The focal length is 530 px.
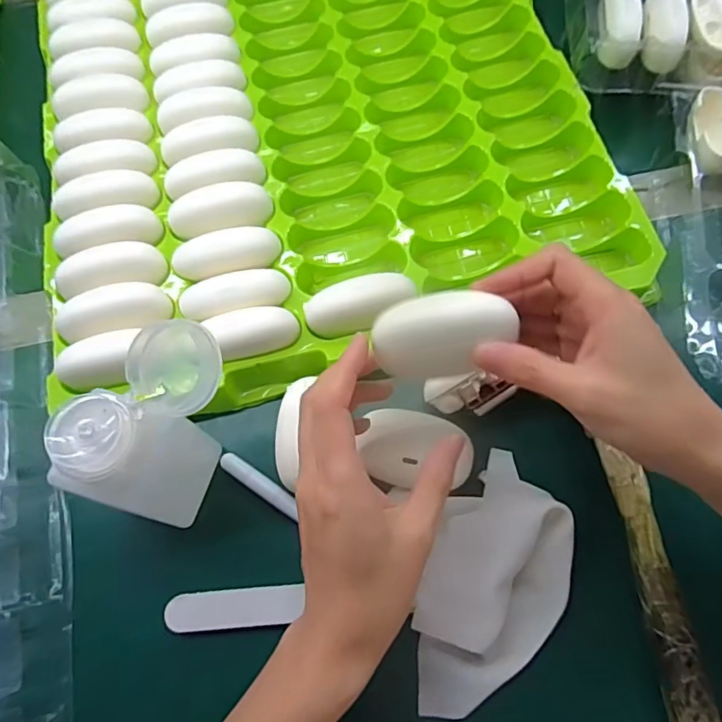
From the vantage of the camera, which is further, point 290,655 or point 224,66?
point 224,66

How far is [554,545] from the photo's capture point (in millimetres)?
284

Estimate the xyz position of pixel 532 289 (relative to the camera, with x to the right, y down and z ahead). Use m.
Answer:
(0.086, -0.035, 0.265)

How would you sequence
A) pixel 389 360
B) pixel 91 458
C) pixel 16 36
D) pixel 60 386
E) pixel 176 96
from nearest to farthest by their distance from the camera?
pixel 91 458
pixel 389 360
pixel 60 386
pixel 176 96
pixel 16 36

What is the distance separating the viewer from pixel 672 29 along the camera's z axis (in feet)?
1.209

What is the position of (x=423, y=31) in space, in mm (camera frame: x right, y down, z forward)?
(49, -261, 424)

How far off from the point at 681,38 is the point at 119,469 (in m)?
0.449

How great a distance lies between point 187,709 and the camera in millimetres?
290

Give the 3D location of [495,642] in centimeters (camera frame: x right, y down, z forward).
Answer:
(7.1, 15.0, 28.4)

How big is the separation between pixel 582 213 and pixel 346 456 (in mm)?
248

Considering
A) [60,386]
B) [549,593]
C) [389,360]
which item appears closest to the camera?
[389,360]

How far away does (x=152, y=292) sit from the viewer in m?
0.334

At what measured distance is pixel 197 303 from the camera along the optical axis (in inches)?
12.71

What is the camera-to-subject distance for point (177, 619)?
0.292 meters

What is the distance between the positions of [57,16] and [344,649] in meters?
0.494

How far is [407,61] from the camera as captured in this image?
1.375 ft

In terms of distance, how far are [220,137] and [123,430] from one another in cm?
23.4

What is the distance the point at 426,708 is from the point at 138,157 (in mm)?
385

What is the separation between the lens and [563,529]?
0.283 meters

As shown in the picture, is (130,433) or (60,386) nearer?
(130,433)

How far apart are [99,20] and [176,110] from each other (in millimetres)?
114

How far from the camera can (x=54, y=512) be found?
1.015ft

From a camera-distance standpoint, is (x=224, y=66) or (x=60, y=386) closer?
(x=60, y=386)
